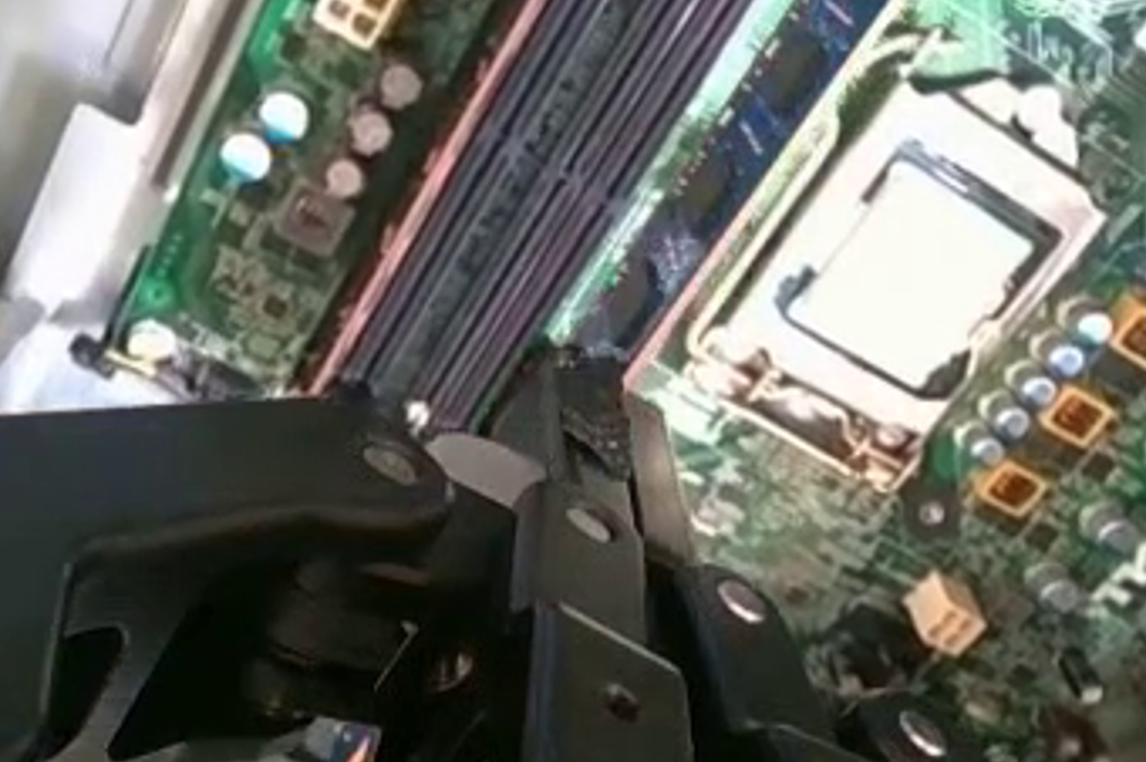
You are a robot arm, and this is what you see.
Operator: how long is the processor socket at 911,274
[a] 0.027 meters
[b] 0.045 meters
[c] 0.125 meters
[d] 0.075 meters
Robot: [d]
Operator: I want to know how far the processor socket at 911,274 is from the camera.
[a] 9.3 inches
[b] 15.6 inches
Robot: [a]
